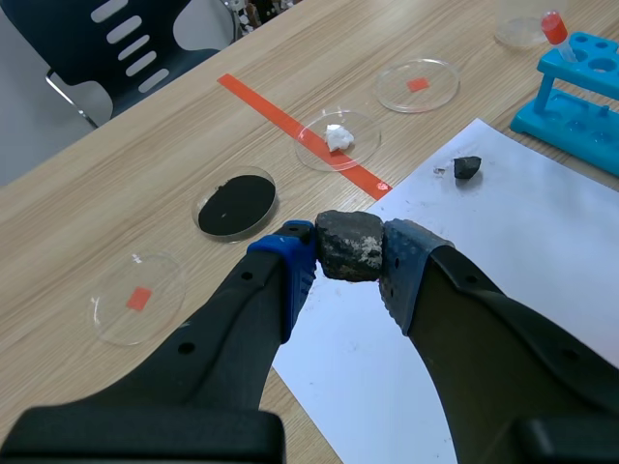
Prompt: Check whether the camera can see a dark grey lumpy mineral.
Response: yes

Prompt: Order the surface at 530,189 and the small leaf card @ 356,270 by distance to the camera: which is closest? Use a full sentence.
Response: This photo doesn't show any small leaf card.

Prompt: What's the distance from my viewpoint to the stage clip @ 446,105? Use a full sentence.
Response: I don't see any stage clip in this image.

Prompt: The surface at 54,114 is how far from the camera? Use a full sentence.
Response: The surface at 54,114 is at a depth of 104.3 centimetres.

